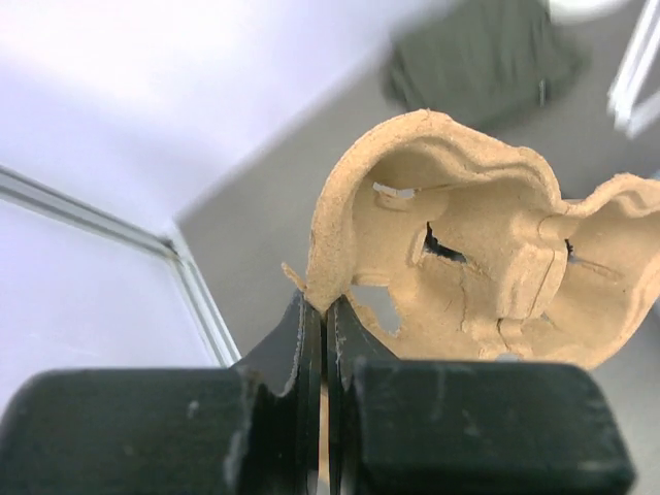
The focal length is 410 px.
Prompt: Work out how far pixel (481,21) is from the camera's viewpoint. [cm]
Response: 59.1

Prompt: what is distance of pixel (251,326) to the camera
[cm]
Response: 62.8

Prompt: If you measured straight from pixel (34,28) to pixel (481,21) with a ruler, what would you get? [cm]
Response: 56.8

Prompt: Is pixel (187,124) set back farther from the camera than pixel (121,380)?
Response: Yep.

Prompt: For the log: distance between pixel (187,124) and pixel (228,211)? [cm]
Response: 16.1

